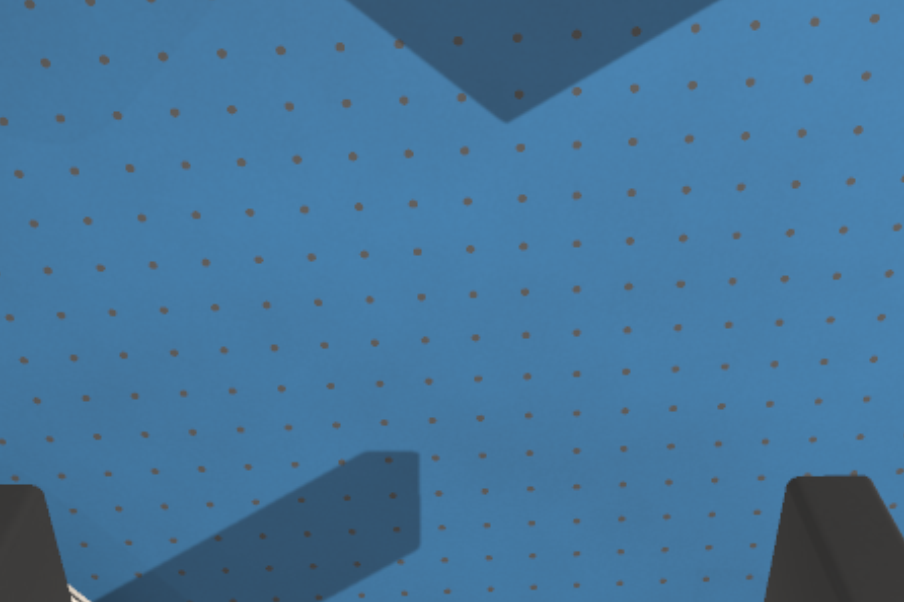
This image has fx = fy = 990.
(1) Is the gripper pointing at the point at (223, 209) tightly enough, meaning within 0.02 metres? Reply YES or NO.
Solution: NO
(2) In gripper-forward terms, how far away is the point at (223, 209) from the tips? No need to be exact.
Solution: 5 centimetres
